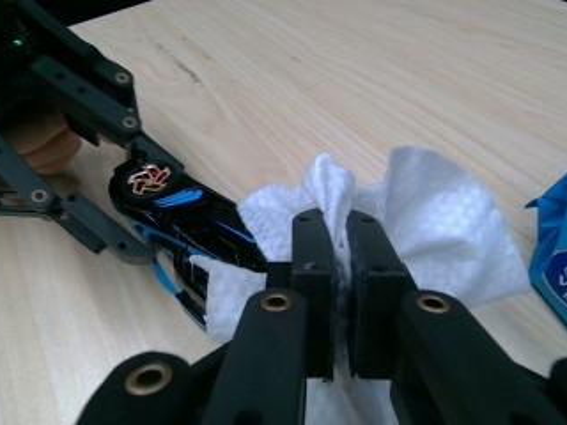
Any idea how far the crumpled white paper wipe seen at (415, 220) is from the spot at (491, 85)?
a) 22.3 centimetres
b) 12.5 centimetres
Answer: a) 22.3 centimetres
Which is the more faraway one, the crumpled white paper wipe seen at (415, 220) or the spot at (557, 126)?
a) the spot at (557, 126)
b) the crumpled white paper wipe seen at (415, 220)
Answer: a) the spot at (557, 126)
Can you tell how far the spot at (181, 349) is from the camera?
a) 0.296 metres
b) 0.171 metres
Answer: b) 0.171 metres
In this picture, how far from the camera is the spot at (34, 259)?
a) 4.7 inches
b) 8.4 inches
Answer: b) 8.4 inches
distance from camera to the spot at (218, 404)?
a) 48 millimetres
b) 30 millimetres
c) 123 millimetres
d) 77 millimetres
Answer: a) 48 millimetres
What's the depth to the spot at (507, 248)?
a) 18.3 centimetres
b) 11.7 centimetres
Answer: b) 11.7 centimetres
